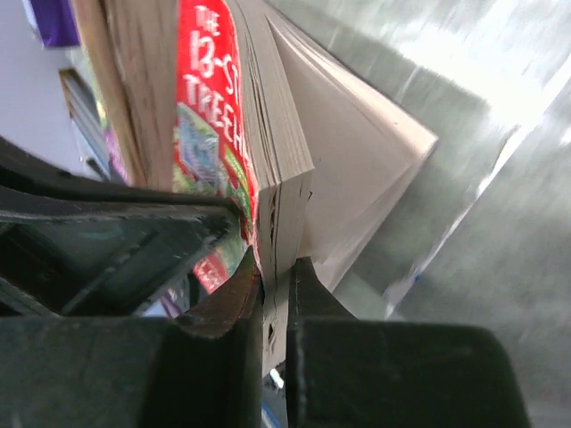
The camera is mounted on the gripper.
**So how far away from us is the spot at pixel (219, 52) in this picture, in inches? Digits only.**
5.5

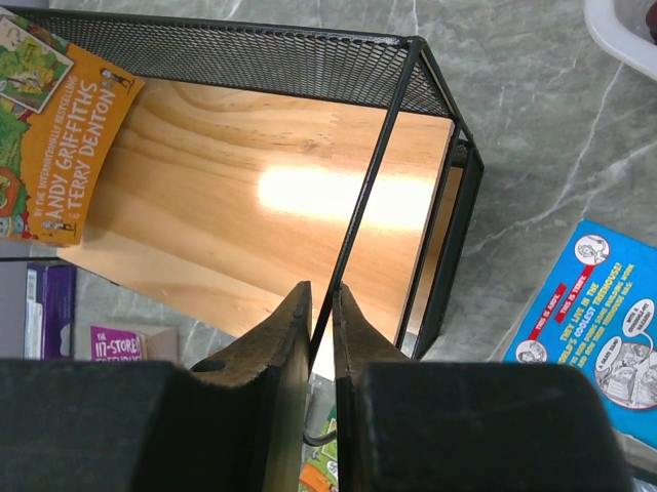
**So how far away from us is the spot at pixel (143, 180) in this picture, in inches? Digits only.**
11.1

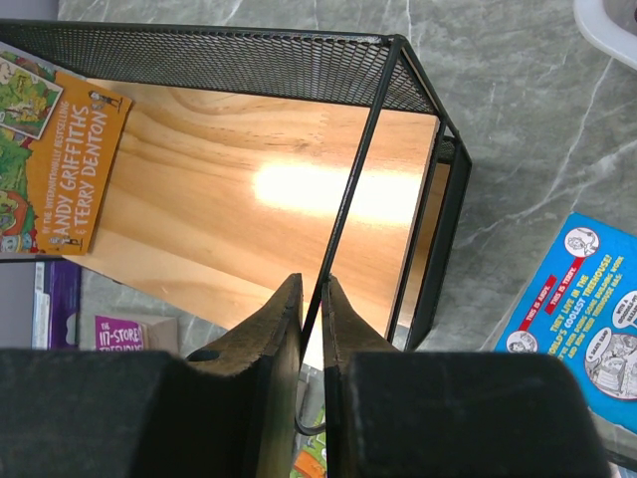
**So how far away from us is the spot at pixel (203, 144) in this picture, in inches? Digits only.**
10.3

